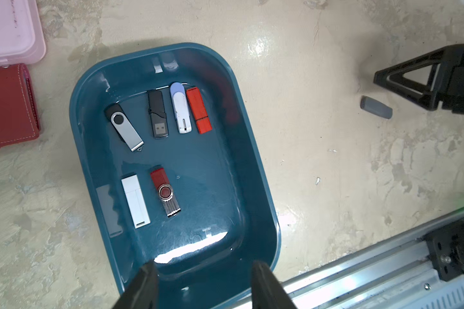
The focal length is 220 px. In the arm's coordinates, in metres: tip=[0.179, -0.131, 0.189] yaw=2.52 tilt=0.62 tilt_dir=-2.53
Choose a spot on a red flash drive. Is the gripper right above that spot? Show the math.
Red flash drive: at (193, 95)
Where the gripper would land: (175, 212)
Error right in the image ≈ 0.020 m
Error up in the image ≈ 0.135 m
Image right, in the arm's axes = (cos(yaw), sin(yaw)) = (cos(2.52), sin(2.52)) = (-0.813, 0.582)
Image up, in the arm's axes = (-sin(yaw), cos(yaw)) = (-0.582, -0.813)
Move = error right · image right + error up · image up = 0.020 · (-0.813, 0.582) + 0.135 · (-0.582, -0.813) = (-0.095, -0.098) m
New position = tip + move = (0.179, -0.131) + (-0.095, -0.098) = (0.084, -0.229) m
Length of the move = √((-0.095)² + (-0.098)²) = 0.136 m
Lined up (within 0.02 m)? 0.136 ≥ 0.02, so no
